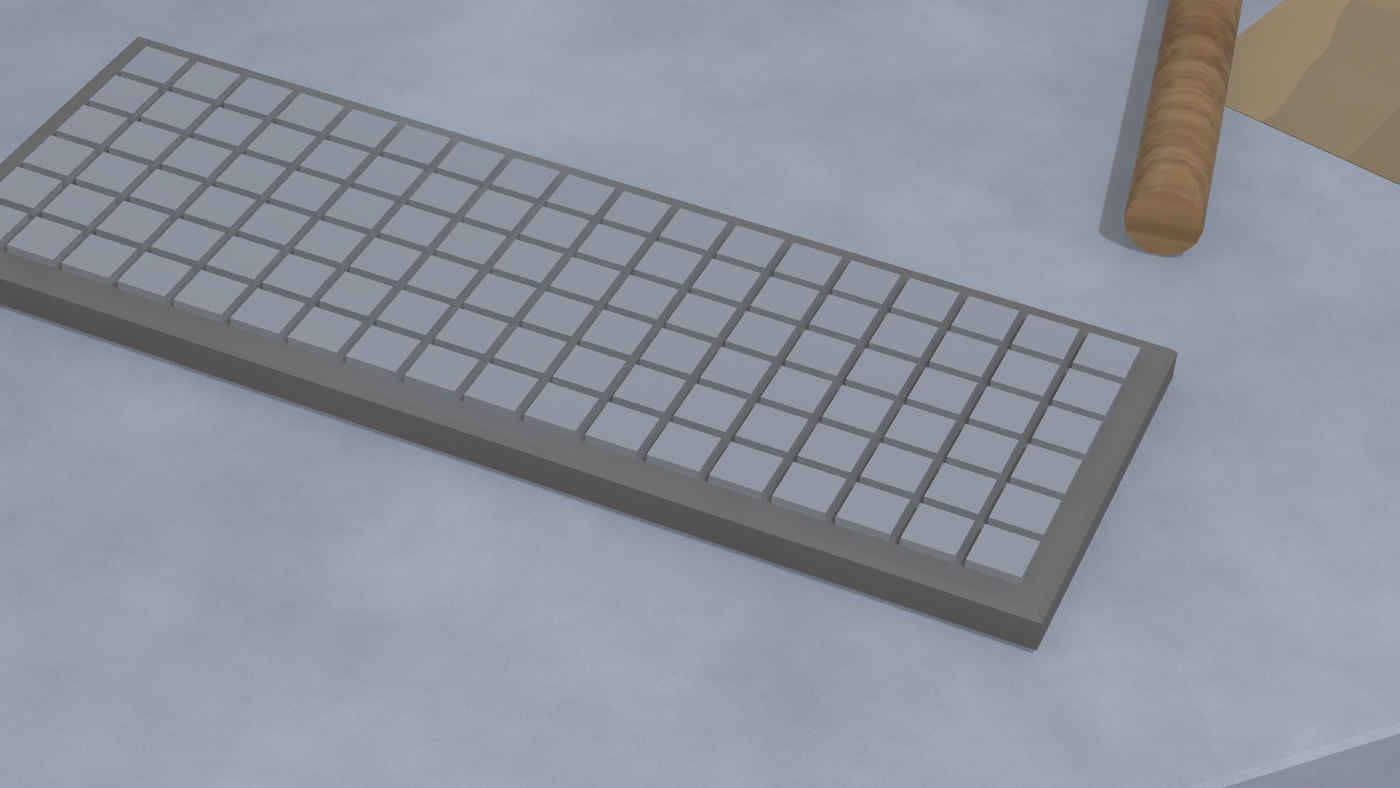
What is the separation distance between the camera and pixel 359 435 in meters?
0.88

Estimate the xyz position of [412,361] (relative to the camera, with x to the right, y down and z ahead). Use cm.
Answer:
(-8.3, -0.9, 88.6)

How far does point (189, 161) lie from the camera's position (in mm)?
950

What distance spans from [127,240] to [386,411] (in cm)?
10.6

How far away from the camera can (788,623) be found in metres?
0.83

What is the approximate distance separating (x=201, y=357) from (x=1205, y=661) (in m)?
0.30

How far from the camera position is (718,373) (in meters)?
0.89

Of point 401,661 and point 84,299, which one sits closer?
point 401,661

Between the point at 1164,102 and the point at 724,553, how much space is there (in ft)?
0.81

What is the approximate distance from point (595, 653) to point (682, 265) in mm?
153

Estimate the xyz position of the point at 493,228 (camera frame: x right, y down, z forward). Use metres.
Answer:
(-0.063, -0.051, 0.934)

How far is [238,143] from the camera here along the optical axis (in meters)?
0.96

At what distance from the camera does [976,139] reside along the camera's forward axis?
3.328 ft

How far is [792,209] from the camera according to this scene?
97.8 cm

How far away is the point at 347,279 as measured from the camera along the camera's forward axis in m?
0.91

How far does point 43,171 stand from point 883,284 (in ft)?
0.86

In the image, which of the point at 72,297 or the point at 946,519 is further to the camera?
the point at 72,297

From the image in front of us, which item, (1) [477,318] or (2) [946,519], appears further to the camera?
(1) [477,318]

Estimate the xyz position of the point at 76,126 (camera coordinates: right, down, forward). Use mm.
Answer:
(-196, -84, 961)

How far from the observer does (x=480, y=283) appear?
2.990 feet

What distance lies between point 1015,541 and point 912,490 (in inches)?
1.31
